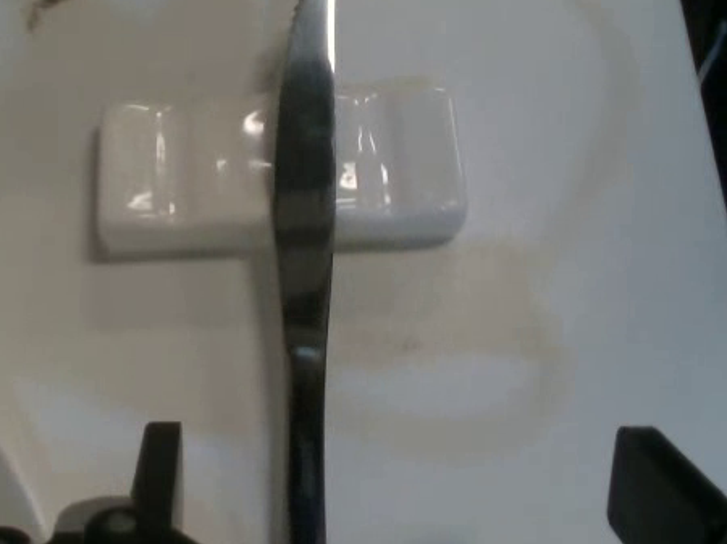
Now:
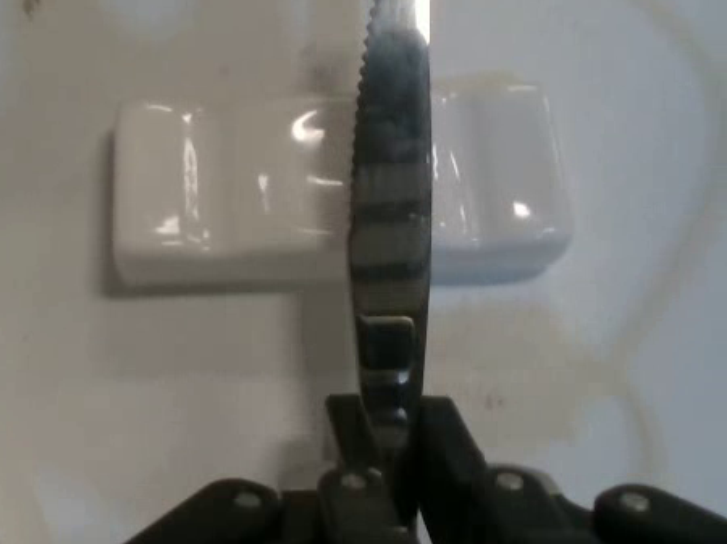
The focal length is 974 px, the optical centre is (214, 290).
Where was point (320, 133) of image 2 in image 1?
[266, 126]
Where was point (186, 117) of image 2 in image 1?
[159, 114]
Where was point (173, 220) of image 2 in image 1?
[146, 198]
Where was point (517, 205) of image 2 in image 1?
[423, 183]
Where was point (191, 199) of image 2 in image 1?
[161, 181]
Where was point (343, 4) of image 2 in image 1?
[290, 20]
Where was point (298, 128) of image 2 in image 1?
[249, 122]
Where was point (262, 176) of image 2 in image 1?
[220, 161]
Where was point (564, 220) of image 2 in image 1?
[462, 195]
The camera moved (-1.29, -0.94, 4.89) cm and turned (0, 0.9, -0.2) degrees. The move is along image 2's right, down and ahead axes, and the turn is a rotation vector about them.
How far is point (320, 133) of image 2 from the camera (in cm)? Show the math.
Match in image 1: (266, 126)
Lens distortion: small
Corrected for the turn = (266, 126) rotated by (0, -0.9, 0.2) degrees = (251, 126)
Parallax in x = 251 - 320 = -69 px
Pixels from centre = 251 - 214 = 37 px
Depth = (focal length × move right - pixels from centre × move ahead) / parallax = (974 × (-1.29) - 37 × 4.89) / (-69) = (-1256.46 - 180.93) / (-69) = -1437.39 / (-69) = 20.8 cm
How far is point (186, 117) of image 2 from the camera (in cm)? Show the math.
Match in image 1: (159, 114)
Lens distortion: small
Corrected for the turn = (159, 114) rotated by (0, -0.9, 0.2) degrees = (144, 114)
Parallax in x = 144 - 186 = -42 px
Pixels from centre = 144 - 214 = -70 px
Depth = (focal length × move right - pixels from centre × move ahead) / parallax = (974 × (-1.29) - (-70) × 4.89) / (-42) = (-1256.46 - (-342.3)) / (-42) = -914.16 / (-42) = 21.8 cm
